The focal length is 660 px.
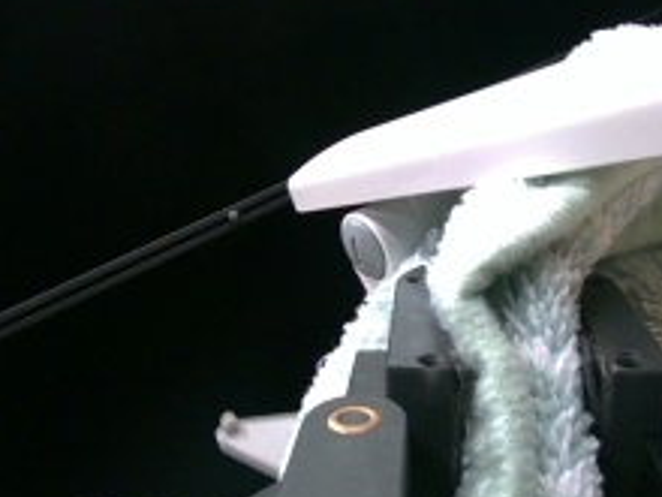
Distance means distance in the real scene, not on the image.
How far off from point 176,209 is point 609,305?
105.0cm

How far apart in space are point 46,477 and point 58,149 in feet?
1.613

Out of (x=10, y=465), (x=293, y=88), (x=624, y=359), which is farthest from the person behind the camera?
(x=293, y=88)

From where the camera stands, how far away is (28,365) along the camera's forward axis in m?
1.045

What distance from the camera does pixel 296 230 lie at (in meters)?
1.157

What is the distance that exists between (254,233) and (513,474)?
107.5 cm

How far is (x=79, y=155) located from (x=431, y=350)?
1.074 m

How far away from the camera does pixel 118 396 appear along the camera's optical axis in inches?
42.31

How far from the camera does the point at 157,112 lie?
3.615 feet

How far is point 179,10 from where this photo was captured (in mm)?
1120

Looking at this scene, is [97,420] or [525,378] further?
[97,420]

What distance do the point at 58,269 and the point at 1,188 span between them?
0.139 metres

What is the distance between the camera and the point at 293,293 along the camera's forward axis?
3.782 ft

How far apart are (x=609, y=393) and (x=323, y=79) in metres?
1.152

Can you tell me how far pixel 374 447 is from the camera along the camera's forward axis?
68 mm

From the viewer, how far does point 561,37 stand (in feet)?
4.196

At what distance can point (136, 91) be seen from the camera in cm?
109.7

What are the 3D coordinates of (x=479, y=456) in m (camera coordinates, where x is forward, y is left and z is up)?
(0.079, -0.019, -0.026)

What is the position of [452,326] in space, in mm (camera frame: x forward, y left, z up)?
(88, -17, -11)

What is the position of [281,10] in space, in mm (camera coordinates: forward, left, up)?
(1164, 80, 407)

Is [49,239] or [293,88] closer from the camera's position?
[49,239]

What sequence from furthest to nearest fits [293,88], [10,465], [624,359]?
[293,88] > [10,465] > [624,359]
